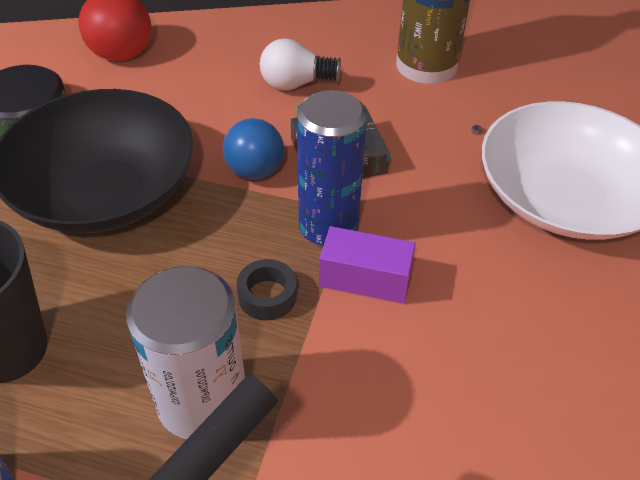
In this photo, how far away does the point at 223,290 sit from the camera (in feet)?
1.466

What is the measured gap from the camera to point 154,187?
669 millimetres

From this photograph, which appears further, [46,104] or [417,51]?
[417,51]

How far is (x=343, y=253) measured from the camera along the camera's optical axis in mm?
577

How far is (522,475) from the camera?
0.498m

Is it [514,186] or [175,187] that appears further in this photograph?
[514,186]

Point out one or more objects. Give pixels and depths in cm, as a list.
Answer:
- box (366,264): 57.0 cm
- bowl (94,160): 69.3 cm

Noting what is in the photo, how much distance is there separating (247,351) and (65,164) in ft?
0.900

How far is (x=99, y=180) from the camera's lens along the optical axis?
67.6cm

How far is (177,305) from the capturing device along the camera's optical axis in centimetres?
43.9

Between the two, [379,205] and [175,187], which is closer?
[175,187]

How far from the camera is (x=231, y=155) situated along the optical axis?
650 mm

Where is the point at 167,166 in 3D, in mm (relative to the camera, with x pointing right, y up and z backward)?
(-143, 69, -676)

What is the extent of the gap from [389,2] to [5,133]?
18.99 inches

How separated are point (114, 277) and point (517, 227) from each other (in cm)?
35.5

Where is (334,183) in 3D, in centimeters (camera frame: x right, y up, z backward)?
(1.1, 4.4, -56.7)

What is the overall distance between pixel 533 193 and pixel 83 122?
1.421 ft

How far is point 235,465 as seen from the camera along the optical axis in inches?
19.70
